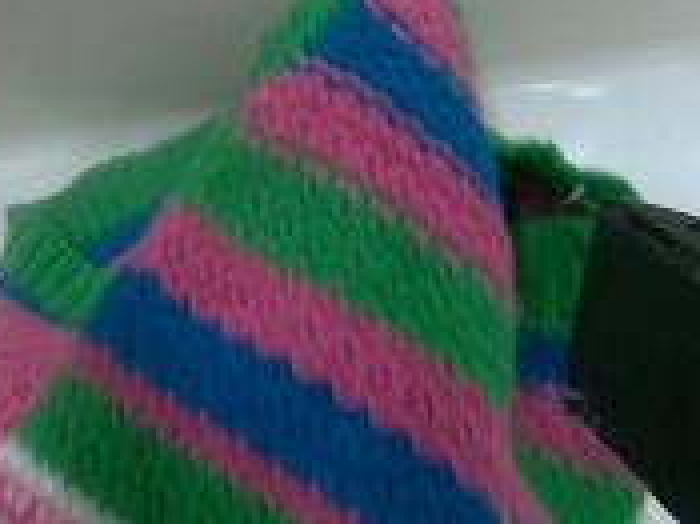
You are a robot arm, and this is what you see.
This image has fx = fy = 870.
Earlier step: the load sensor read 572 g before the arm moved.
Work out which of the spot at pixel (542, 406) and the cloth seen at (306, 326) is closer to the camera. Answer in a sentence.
That would be the cloth seen at (306, 326).
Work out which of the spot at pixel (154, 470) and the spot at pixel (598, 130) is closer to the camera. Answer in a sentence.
That's the spot at pixel (154, 470).
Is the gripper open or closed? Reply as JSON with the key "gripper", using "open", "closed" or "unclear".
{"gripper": "unclear"}
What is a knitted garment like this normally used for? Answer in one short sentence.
It is worn to keep the body warm.
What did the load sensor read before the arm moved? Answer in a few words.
572 g
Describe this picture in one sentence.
A knitted item with pink, green and blue stripes lies bunched up on a smooth white surface, with a dark block-like part at the right edge.
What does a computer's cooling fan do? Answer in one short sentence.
It moves air to carry heat away from the computer's parts.
